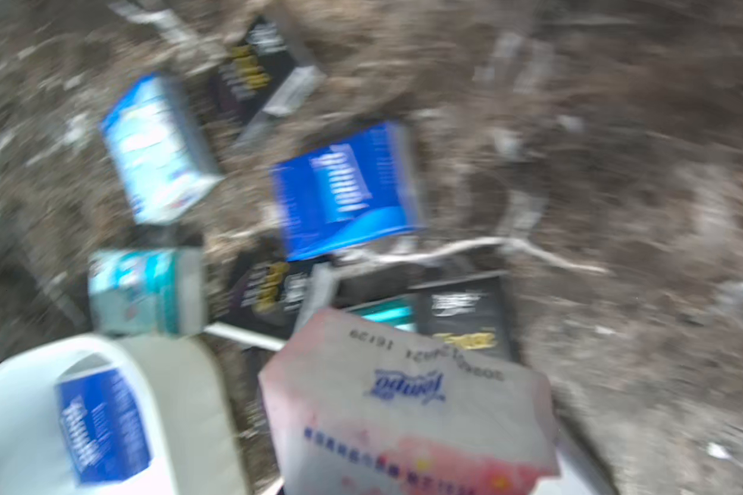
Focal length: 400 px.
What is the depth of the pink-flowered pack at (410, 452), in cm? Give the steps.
Real span ≈ 4.5 cm
Opposite edges: (275, 452), (556, 452)
Span in pixels = 556 − 275 = 281 px
Depth = focal length × real span ÷ span in pixels = 400 × 4.5 ÷ 281 = 6.4 cm
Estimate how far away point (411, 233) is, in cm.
22.8
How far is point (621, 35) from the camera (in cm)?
18.7
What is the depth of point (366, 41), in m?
0.229
